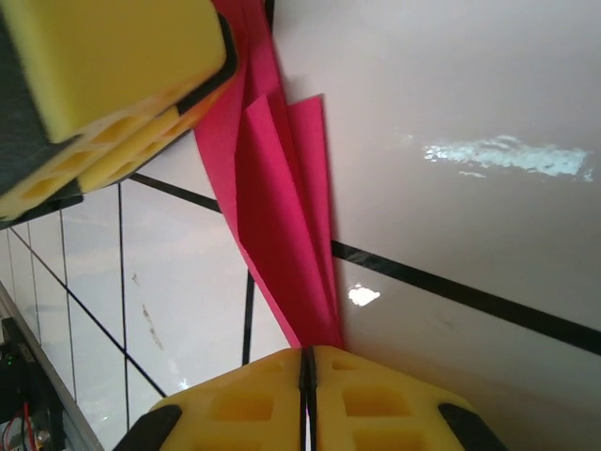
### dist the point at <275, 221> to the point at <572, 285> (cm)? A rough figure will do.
~7cm

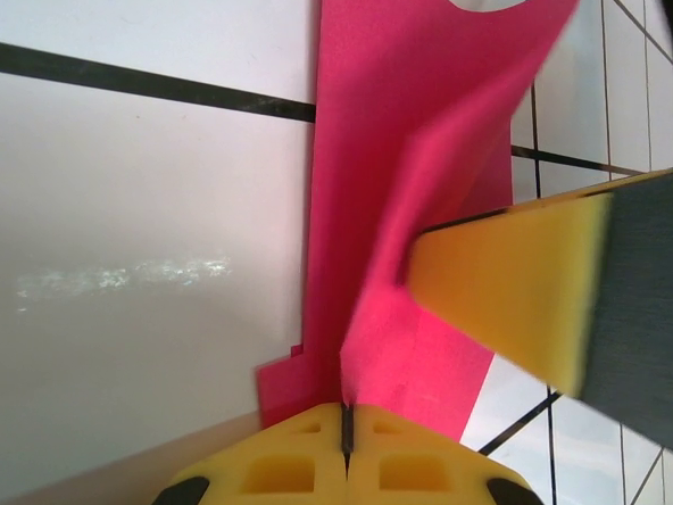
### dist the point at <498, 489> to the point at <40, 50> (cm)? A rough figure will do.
~9cm

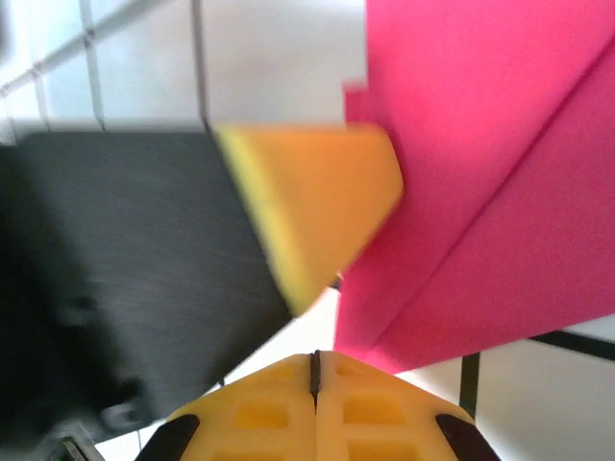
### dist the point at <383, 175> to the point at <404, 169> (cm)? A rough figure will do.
~1cm

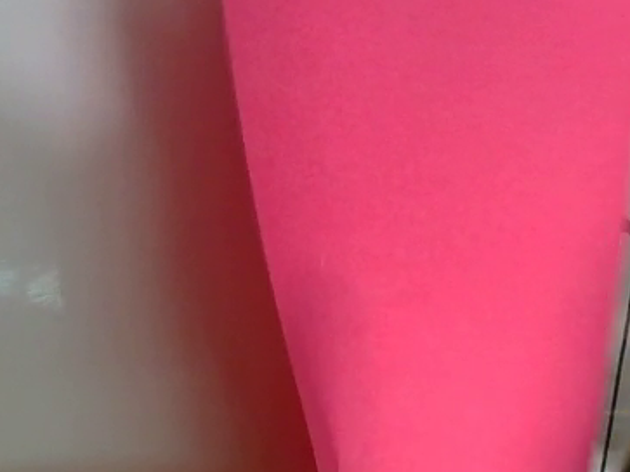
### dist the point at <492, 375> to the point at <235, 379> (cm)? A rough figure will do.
~6cm

